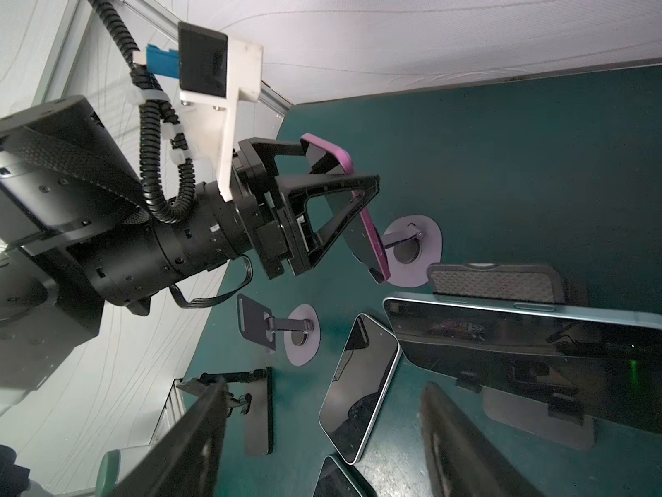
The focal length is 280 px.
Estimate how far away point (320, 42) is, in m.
0.413
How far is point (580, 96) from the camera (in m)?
0.254
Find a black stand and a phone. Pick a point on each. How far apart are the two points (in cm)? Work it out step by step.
Black stand: pixel (257, 404), depth ≈ 45.6 cm
Phone: pixel (370, 356), depth ≈ 33.0 cm
Offset across the image ≈ 20.6 cm
Depth offset = 45.6 − 33.0 = 12.6 cm
Distance = √(offset across the image² + depth offset²) = √(20.6² + 12.6²) = 24.1 cm
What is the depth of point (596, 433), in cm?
19.2
